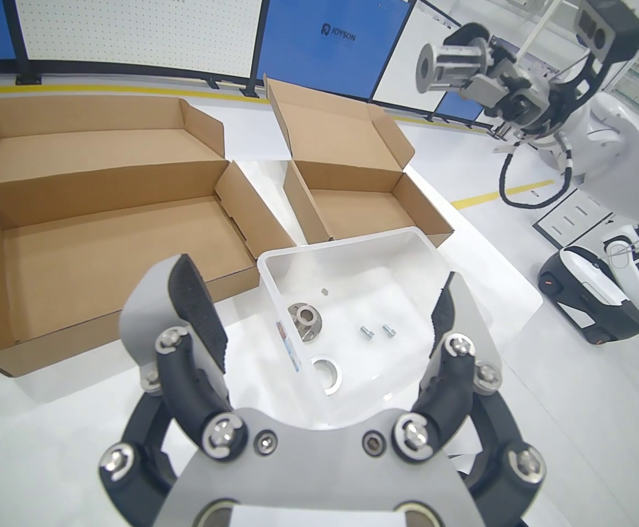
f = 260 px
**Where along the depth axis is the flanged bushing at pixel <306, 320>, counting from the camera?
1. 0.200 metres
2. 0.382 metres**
2. 0.382 metres

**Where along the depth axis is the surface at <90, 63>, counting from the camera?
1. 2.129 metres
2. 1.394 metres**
2. 1.394 metres

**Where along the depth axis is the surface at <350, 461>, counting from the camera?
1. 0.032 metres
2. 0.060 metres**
2. 0.060 metres

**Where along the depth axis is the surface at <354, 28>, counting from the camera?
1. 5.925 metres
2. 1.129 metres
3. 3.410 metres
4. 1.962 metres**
4. 1.962 metres

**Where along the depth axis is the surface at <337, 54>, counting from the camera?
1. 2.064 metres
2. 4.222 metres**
1. 2.064 metres

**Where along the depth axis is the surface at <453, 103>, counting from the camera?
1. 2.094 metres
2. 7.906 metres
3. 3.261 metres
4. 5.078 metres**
3. 3.261 metres

